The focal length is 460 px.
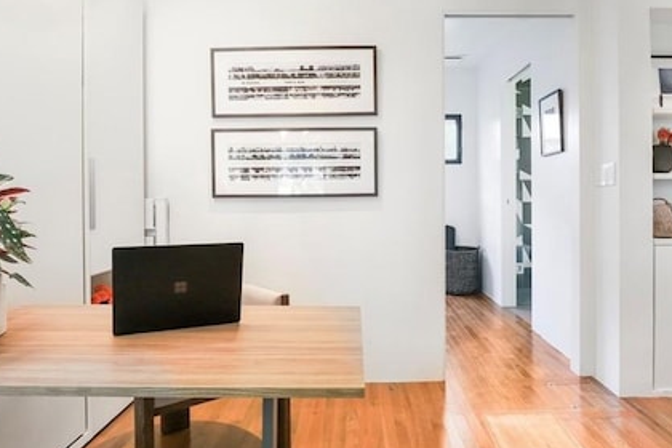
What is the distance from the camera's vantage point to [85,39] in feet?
7.36

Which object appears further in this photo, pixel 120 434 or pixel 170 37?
pixel 170 37

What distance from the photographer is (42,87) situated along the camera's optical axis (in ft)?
6.44

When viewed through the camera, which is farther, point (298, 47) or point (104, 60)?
point (298, 47)

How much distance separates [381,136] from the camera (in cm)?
291

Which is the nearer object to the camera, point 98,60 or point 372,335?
point 98,60

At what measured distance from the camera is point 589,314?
2.90 metres

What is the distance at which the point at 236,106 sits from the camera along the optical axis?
2.92 metres

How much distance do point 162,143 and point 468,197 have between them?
147 inches

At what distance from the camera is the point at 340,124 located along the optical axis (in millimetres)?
2906

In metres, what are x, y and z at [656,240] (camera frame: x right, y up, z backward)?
(1.85, -0.09, -2.58)

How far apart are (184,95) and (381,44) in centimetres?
129

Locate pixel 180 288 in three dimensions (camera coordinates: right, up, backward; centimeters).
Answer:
(-48, -20, -147)

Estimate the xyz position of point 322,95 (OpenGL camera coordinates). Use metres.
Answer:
(-0.08, 0.82, -2.89)

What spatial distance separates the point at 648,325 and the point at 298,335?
89.0 inches

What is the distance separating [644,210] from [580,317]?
2.58ft

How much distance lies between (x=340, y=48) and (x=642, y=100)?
180 cm

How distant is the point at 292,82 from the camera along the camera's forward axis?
2.89 meters

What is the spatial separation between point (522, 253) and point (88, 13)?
431 cm

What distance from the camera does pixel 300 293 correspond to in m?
3.01

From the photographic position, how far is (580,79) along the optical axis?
2.83 m
